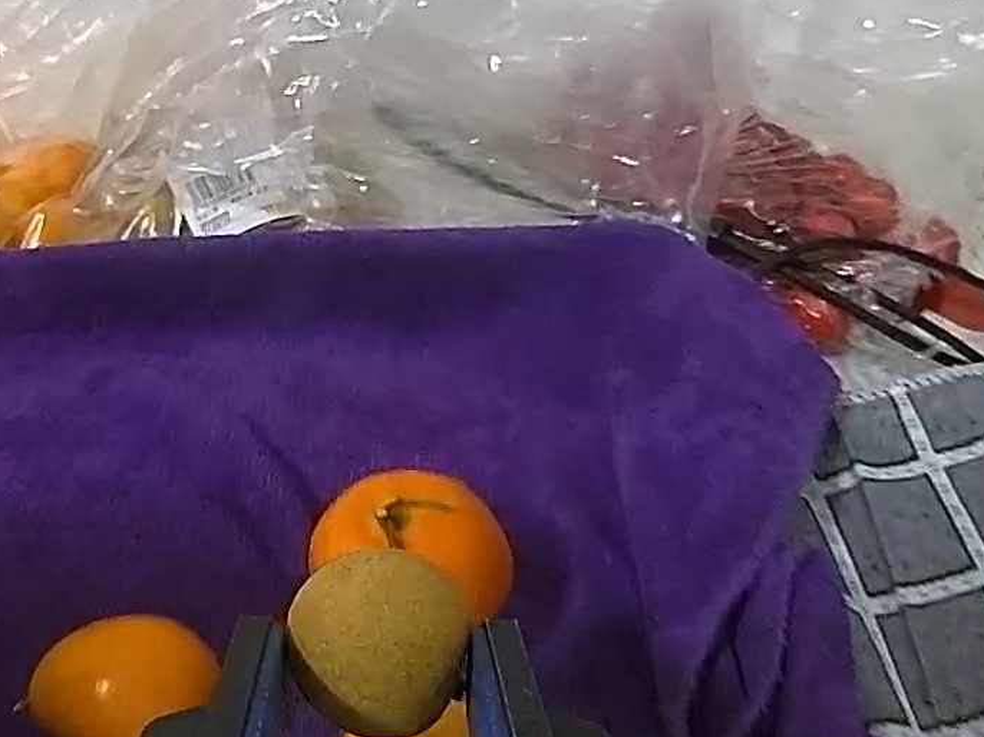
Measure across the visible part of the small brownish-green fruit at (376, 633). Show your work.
Actual span: about 2.6 cm
Edges: (353, 733), (396, 550)
Span in the image = sqrt((396 - 353)^2 + (733 - 550)^2) = 188 px
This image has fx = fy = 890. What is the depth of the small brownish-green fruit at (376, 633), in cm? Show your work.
Distance from the camera = focal length * actual span / span in the image = 890 * 2.6 / 188 = 12.3 cm
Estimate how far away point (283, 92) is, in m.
0.267
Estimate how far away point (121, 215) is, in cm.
29.5
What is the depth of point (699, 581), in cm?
17.3
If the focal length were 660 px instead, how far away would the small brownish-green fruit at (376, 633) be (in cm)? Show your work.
Distance from the camera = focal length * actual span / span in the image = 660 * 2.6 / 188 = 9.1 cm
